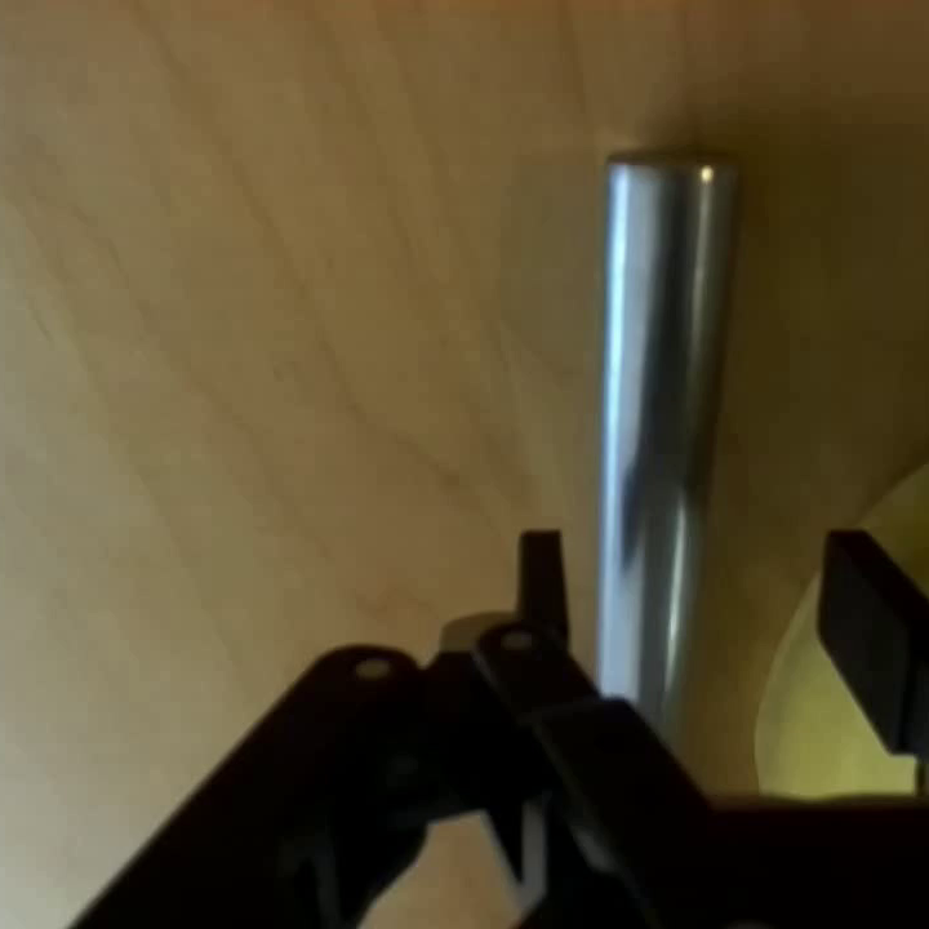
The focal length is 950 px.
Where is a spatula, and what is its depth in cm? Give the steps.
Position in the image: (659, 440)
Opposite edges: (601, 442), (712, 446)
Size in the image = sqrt((712 - 601)^2 + (446 - 442)^2) = 111 px
True size: about 2.0 cm
Depth = focal length * true size / size in the image = 950 * 2.0 / 111 = 17.1 cm
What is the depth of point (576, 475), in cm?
19.5
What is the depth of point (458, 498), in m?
0.20
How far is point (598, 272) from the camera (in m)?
0.17
